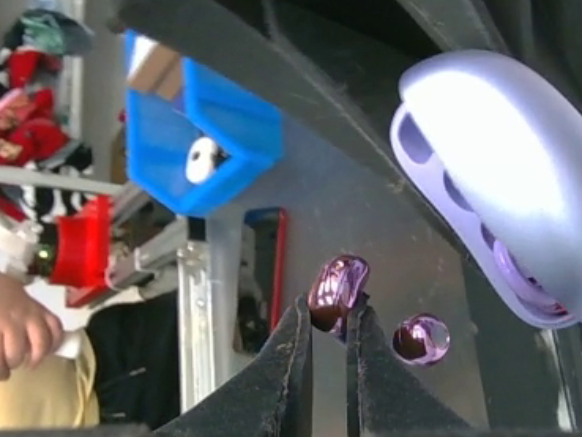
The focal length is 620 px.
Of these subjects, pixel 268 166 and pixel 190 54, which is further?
pixel 268 166

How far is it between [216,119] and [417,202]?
0.482 metres

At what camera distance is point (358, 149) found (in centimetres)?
15.8

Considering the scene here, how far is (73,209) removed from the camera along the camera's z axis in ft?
6.563

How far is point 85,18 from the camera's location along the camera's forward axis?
2247mm

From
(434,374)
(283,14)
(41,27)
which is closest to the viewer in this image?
(283,14)

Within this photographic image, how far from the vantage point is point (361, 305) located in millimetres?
136

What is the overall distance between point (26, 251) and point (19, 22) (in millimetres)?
1420

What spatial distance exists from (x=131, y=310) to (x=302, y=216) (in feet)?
1.836

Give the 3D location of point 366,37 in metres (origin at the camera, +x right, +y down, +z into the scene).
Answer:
(0.022, -0.053, 0.180)

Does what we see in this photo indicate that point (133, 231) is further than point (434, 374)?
Yes

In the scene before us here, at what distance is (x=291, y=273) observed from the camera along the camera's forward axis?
0.628m

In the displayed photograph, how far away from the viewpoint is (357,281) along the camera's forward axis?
0.448ft

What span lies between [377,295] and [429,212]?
0.374 m

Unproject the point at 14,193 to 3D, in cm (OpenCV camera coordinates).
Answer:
(-82.6, -7.5, 196.5)

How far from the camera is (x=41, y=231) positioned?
38.71 inches

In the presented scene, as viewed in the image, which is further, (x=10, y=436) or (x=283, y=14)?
(x=283, y=14)

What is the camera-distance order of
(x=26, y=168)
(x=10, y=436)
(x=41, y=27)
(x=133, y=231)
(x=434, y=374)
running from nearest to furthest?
(x=10, y=436) < (x=434, y=374) < (x=133, y=231) < (x=26, y=168) < (x=41, y=27)

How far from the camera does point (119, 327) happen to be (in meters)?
1.069

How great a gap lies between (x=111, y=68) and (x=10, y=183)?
63.9cm

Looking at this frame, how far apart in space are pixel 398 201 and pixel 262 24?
370 millimetres

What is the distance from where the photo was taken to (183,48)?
0.162m

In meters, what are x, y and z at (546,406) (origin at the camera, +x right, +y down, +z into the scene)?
(0.162, 0.119, 0.375)
